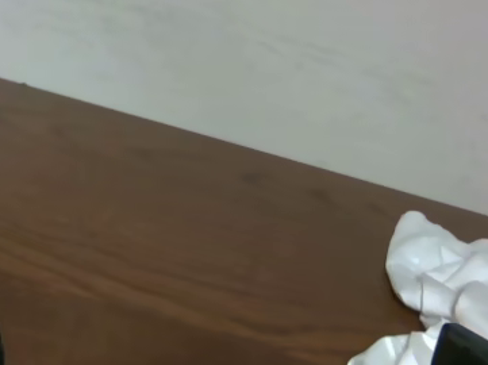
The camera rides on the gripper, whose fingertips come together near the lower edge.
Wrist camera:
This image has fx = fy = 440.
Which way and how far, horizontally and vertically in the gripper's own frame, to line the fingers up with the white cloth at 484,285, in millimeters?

right: 240, down: 168

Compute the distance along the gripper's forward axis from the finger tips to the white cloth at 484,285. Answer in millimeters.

256

